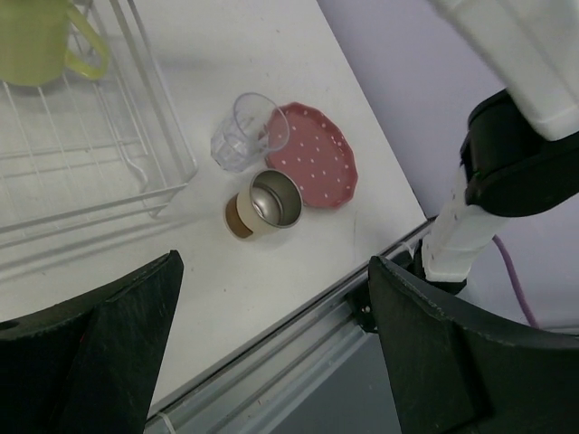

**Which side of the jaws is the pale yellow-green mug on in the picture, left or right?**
left

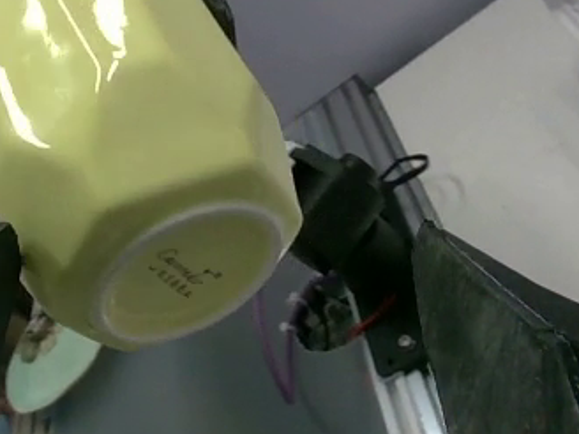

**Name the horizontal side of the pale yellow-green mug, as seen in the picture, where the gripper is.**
right

